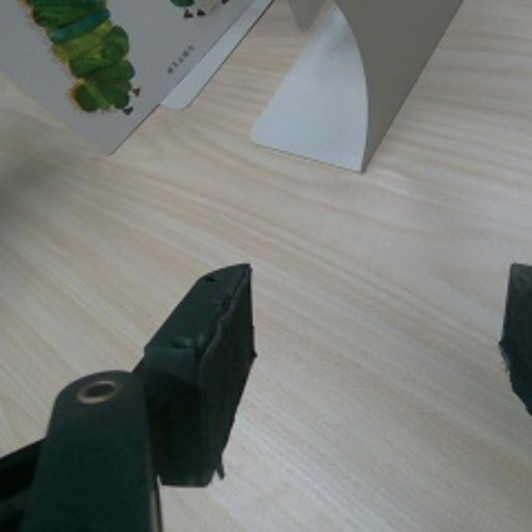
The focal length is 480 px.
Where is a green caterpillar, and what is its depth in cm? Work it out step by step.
Location: (87, 38)
Edge pixels: (64, 62), (125, 32)
Span in the image = √((125 - 64)² + (62 - 32)²) = 68 px
Real span ≈ 4.2 cm
Depth = focal length · real span / span in the image = 480 · 4.2 / 68 = 29.6 cm
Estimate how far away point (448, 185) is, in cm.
22.9
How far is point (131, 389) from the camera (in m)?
0.066
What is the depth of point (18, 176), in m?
0.362
